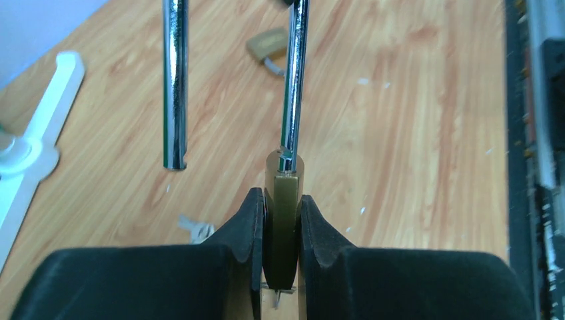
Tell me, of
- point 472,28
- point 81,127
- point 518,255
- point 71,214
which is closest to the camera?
point 518,255

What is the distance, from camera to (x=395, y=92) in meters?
0.38

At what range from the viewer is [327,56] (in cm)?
42.9

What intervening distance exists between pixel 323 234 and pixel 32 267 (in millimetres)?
347

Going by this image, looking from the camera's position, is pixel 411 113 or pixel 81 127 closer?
pixel 411 113

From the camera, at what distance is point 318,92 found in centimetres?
39.1

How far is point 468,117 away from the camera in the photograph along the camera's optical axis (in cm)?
35.0

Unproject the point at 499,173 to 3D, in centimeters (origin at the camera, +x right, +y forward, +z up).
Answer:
(23.0, 30.9, -1.1)

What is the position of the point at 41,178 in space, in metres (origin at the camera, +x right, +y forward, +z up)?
(-0.295, 0.341, -0.018)

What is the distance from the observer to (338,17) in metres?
0.48

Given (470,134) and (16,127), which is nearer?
(470,134)

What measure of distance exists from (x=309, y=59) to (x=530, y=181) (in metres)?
0.31

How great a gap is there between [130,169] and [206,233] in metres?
0.14

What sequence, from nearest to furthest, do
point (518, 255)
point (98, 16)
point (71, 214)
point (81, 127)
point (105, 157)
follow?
1. point (518, 255)
2. point (71, 214)
3. point (105, 157)
4. point (81, 127)
5. point (98, 16)

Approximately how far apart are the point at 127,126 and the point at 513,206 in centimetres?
46.9

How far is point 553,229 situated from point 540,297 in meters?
0.07

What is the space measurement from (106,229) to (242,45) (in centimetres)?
32.3

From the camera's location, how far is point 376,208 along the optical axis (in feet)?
0.98

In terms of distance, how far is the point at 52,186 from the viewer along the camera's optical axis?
0.34m

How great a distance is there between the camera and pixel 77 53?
1.573 feet

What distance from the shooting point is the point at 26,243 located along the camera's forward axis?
304 mm

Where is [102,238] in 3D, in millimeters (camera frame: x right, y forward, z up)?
(-195, 301, -80)

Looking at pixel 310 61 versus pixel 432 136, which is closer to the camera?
pixel 432 136
